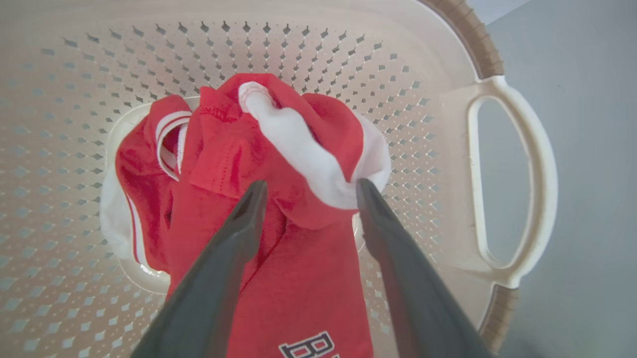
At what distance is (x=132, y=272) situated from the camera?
8.61 inches

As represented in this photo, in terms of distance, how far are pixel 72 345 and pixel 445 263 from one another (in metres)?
0.264

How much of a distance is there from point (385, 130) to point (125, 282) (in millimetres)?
275

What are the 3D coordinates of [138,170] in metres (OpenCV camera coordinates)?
(-0.116, -0.001, 0.158)

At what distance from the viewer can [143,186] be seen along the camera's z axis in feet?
0.522

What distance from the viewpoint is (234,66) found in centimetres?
19.8

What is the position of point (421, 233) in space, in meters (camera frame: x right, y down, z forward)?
(0.089, 0.052, 0.209)

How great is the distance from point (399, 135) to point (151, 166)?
7.87 inches

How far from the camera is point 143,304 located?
212 mm

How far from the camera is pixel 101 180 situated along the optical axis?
0.674 feet

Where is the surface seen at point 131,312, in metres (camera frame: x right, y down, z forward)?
(-0.156, 0.117, 0.200)

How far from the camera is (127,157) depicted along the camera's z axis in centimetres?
15.6

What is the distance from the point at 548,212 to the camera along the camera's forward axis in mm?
123

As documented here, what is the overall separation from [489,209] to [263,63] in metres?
0.327

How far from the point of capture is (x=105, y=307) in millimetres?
184

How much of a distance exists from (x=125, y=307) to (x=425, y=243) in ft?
0.838

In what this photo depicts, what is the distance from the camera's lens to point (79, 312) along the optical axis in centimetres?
16.4
